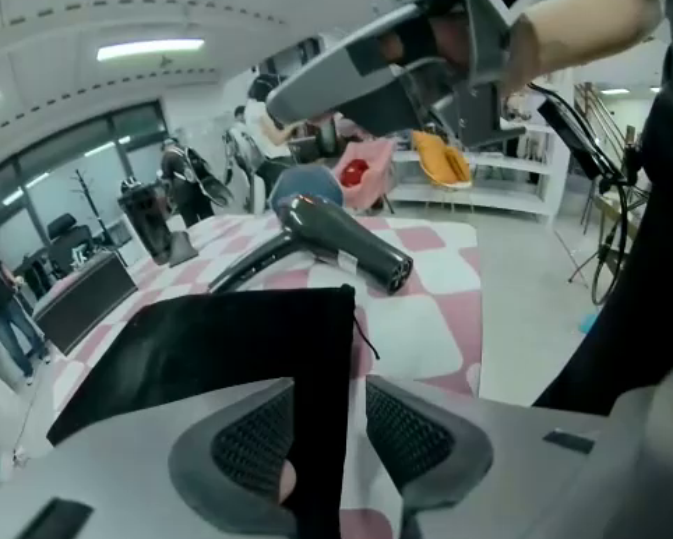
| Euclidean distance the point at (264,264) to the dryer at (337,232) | 110mm |
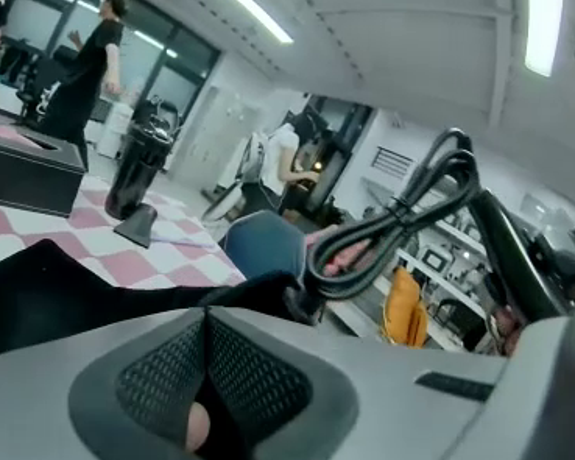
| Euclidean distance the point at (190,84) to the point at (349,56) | 2668mm |
